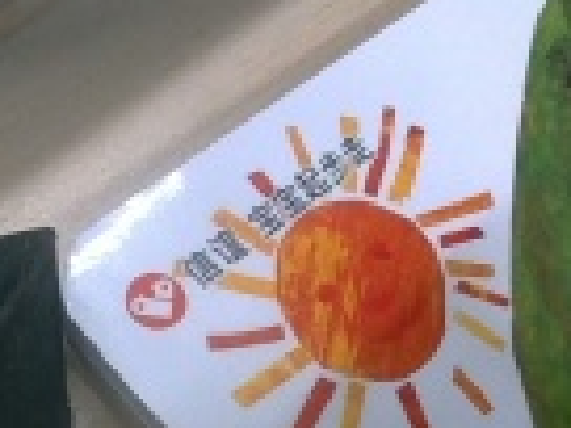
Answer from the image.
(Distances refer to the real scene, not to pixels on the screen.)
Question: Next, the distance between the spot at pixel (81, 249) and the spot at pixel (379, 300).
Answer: 0.033 metres

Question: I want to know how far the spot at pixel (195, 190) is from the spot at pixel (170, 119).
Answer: 0.028 metres

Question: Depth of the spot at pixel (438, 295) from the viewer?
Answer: 0.104 metres

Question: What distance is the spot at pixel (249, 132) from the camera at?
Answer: 0.107 metres

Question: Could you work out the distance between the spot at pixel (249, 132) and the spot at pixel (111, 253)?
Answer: 0.023 metres

